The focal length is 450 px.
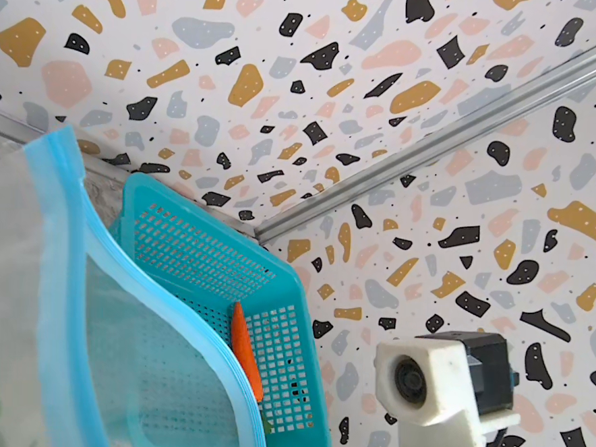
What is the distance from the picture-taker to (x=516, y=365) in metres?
0.721

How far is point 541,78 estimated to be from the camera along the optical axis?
0.755 meters

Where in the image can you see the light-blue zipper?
(57, 257)

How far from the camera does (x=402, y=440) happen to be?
0.677ft

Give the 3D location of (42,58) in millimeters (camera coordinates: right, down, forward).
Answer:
(-256, -153, 437)

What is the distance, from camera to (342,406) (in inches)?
31.27

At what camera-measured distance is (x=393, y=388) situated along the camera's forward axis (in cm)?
20.7

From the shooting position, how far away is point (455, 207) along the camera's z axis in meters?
0.798

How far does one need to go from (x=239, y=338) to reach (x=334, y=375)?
0.241 metres

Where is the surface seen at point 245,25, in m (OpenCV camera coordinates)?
(-0.060, -0.186, 0.497)

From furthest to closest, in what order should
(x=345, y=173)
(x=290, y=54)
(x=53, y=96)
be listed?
(x=345, y=173)
(x=290, y=54)
(x=53, y=96)

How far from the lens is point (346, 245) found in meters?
0.854

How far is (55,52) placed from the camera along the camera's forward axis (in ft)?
1.434

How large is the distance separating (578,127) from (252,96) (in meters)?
0.469

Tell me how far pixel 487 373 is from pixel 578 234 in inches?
24.19

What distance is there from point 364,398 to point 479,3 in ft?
1.782

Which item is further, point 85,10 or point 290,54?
point 290,54

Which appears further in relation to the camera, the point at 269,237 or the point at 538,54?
the point at 269,237
